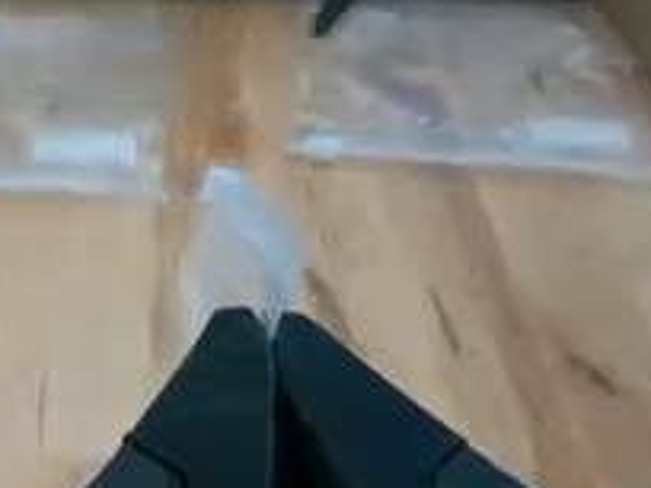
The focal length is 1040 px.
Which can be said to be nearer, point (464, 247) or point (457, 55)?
point (464, 247)

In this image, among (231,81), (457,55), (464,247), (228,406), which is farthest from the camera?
(457,55)

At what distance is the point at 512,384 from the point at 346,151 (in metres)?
0.140

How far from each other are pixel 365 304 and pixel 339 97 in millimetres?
141

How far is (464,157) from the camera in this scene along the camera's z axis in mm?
461

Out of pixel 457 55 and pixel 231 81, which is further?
pixel 457 55

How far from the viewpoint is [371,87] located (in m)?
0.498

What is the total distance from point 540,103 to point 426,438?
17.27 inches

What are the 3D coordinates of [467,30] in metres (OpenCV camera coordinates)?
(0.072, -0.112, 0.552)

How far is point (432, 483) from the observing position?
71mm

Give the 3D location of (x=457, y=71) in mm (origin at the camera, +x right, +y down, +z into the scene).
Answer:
(63, -85, 518)

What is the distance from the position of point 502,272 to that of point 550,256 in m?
0.023

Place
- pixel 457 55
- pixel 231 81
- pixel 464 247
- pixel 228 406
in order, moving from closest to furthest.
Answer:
pixel 228 406
pixel 464 247
pixel 231 81
pixel 457 55

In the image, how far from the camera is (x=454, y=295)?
392 mm

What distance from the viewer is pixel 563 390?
0.360 metres

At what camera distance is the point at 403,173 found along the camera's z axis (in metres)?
0.447

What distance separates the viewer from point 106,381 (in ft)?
1.117

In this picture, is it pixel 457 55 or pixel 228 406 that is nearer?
pixel 228 406

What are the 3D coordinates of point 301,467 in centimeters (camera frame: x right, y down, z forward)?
(-0.2, 1.7, 8.2)

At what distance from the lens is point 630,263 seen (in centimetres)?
41.5

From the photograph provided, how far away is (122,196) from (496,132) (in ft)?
0.568

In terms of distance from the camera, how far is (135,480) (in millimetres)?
68

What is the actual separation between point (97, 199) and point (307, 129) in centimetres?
10.5
